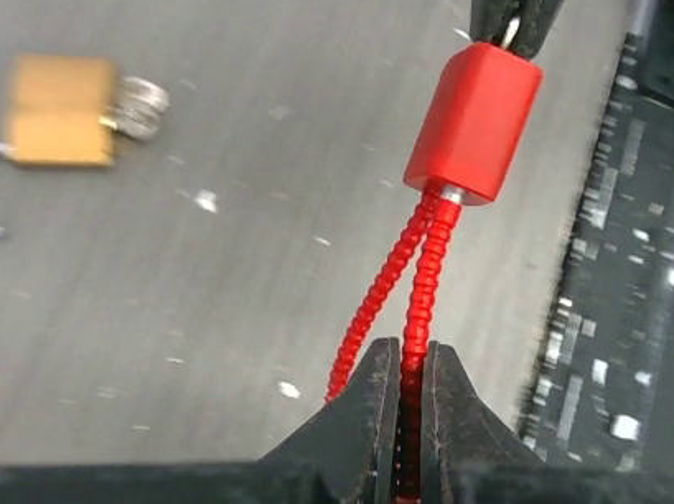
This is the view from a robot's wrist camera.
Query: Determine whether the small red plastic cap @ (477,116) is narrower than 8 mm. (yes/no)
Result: no
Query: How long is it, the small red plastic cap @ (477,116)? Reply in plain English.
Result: 29 mm, roughly.
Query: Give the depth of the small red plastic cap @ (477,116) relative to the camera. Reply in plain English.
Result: 126 mm, roughly.
